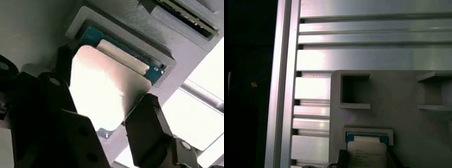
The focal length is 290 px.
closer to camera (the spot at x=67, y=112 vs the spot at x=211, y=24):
the spot at x=67, y=112
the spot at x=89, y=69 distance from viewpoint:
14 cm
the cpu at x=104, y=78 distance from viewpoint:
15 cm
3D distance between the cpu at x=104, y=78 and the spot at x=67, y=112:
6 cm
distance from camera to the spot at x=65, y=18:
15 cm
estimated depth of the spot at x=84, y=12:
14 cm
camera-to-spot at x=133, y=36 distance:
15 cm
